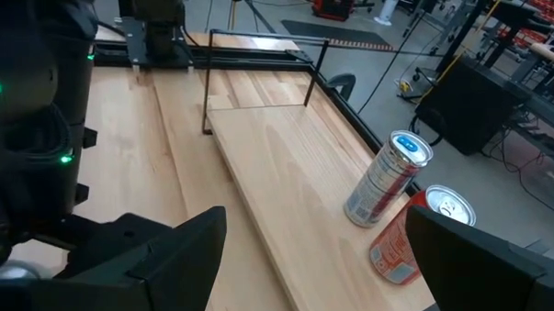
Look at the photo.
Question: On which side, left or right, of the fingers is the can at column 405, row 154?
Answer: Right

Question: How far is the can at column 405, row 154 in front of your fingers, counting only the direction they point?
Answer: About 21.2 centimeters

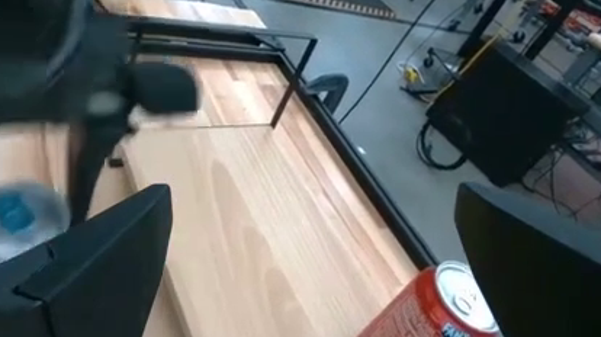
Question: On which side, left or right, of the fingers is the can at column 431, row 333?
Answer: Right

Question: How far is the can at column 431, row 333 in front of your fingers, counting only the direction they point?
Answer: About 15.0 centimeters

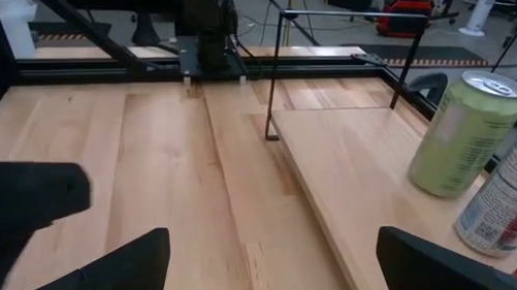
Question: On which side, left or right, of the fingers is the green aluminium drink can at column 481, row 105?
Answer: Right

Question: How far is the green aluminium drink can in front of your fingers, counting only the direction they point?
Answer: About 21.0 centimeters

